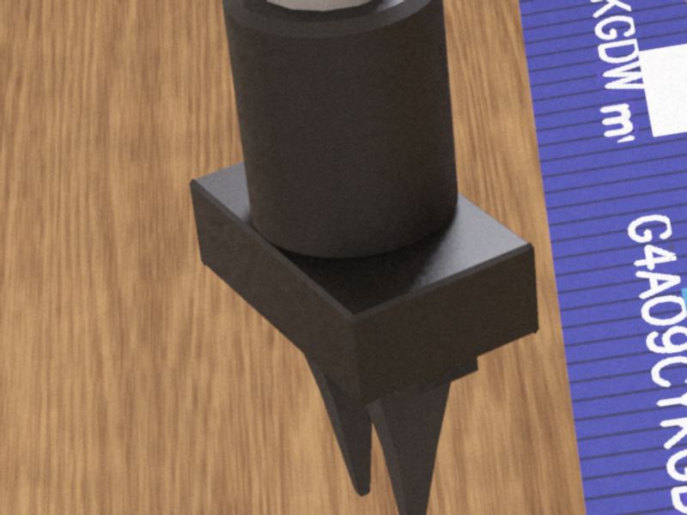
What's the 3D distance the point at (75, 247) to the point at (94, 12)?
Roughly 0.4 metres.
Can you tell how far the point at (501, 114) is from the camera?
Approximately 2.3 metres.
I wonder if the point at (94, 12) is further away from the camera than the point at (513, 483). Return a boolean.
true
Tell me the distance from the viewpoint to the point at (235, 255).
Around 0.7 metres.
